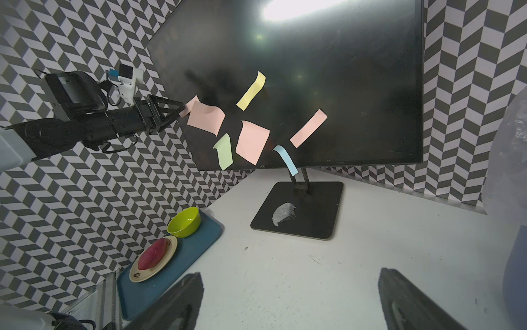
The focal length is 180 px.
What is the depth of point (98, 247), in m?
0.572
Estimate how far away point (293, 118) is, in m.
0.331
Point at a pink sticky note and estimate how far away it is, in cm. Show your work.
Position in the image: (251, 140)
Edge pixels: (243, 157), (256, 125)
Size in the image = √((256 − 243)² + (157 − 125)²) = 35 px
Physical size ≈ 7.7 cm
Depth = focal length × physical size ÷ size in the image = 180 × 7.7 ÷ 35 = 39.6 cm
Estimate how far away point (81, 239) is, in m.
0.543
